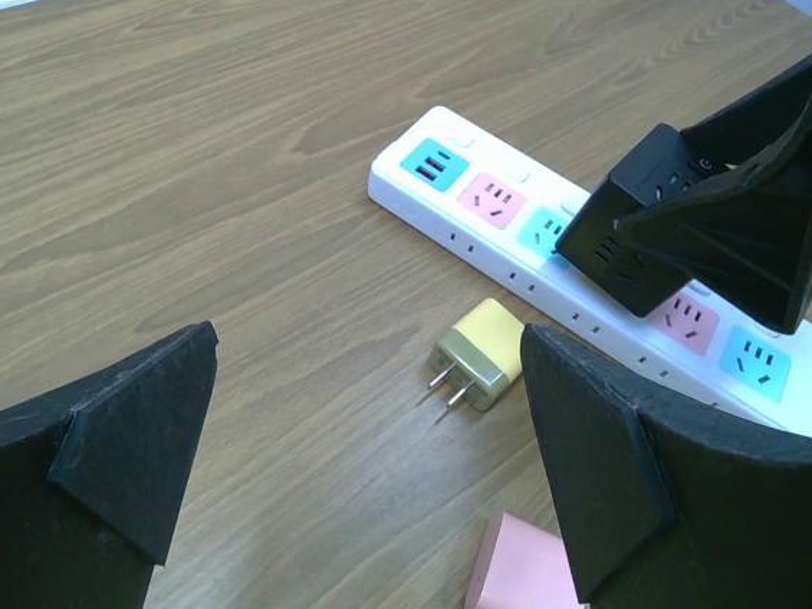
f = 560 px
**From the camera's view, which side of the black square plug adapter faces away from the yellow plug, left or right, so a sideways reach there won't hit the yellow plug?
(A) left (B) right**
B

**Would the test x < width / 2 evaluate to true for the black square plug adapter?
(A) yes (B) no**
B

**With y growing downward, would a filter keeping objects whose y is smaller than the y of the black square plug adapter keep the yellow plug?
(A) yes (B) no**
B

